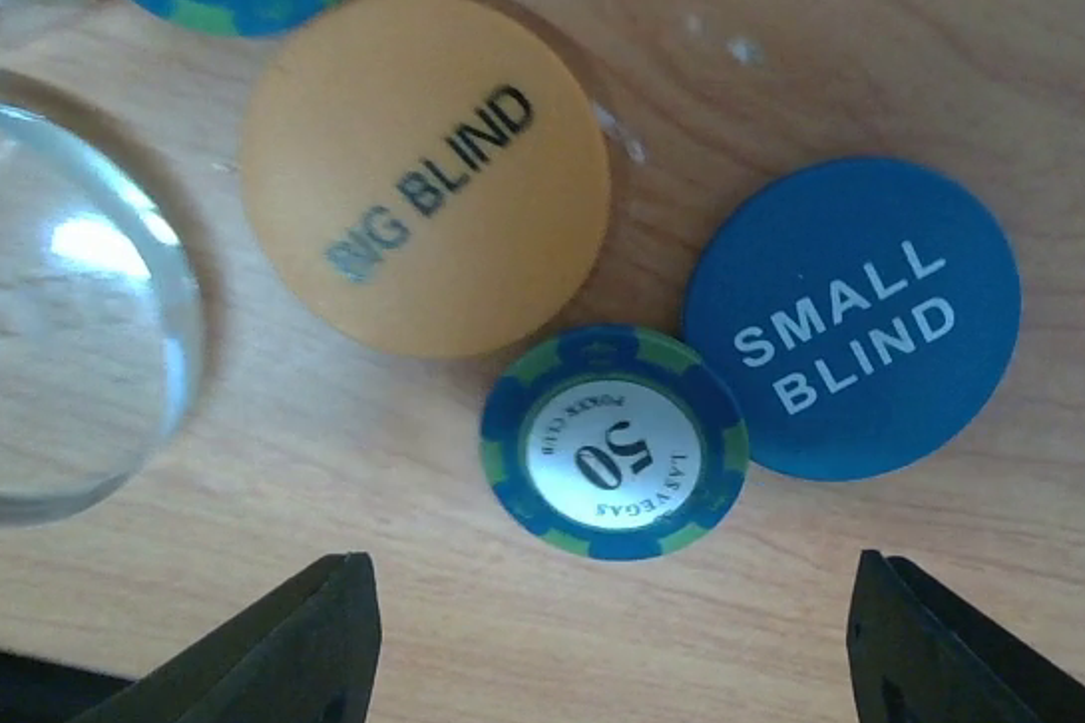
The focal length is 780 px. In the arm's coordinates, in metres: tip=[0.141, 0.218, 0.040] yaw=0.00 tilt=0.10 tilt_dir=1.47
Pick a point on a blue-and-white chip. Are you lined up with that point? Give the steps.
Blue-and-white chip: pixel (614, 443)
Spot straight below the gripper: (614, 490)
Error right in the image ≈ 0.000 m
Error up in the image ≈ 0.008 m
Image right, in the arm's axes = (cos(yaw), sin(yaw)) = (cos(0.00), sin(0.00)) = (1.000, 0.000)
Image up, in the arm's axes = (-sin(yaw), cos(yaw)) = (0.000, 1.000)
Move = error right · image right + error up · image up = 0.000 · (1.000, 0.000) + 0.008 · (0.000, 1.000) = (0.000, 0.008) m
Target = tip + move = (0.141, 0.218) + (0.000, 0.008) = (0.141, 0.226) m
Distance to move = √(0.000² + 0.008²) = 0.008 m
Lined up (within 0.02 m)? 0.008 < 0.02, so yes
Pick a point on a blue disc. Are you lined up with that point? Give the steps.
Blue disc: pixel (851, 317)
Spot straight below the gripper: (614, 490)
Error right in the image ≈ 0.033 m
Error up in the image ≈ 0.027 m
Image right, in the arm's axes = (cos(yaw), sin(yaw)) = (cos(0.00), sin(0.00)) = (1.000, 0.000)
Image up, in the arm's axes = (-sin(yaw), cos(yaw)) = (0.000, 1.000)
Move = error right · image right + error up · image up = 0.033 · (1.000, 0.000) + 0.027 · (0.000, 1.000) = (0.033, 0.027) m
Target = tip + move = (0.141, 0.218) + (0.033, 0.027) = (0.174, 0.245) m
Distance to move = √(0.033² + 0.027²) = 0.043 m
Lined up (within 0.02 m)? 0.043 ≥ 0.02, so no
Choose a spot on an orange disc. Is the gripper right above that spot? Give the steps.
Orange disc: pixel (425, 174)
Spot straight below the gripper: (614, 490)
Error right in the image ≈ -0.025 m
Error up in the image ≈ 0.048 m
Image right, in the arm's axes = (cos(yaw), sin(yaw)) = (cos(0.00), sin(0.00)) = (1.000, 0.000)
Image up, in the arm's axes = (-sin(yaw), cos(yaw)) = (0.000, 1.000)
Move = error right · image right + error up · image up = -0.025 · (1.000, 0.000) + 0.048 · (0.000, 1.000) = (-0.025, 0.048) m
Target = tip + move = (0.141, 0.218) + (-0.025, 0.048) = (0.116, 0.266) m
Distance to move = √((-0.025)² + 0.048²) = 0.054 m
Lined up (within 0.02 m)? 0.054 ≥ 0.02, so no
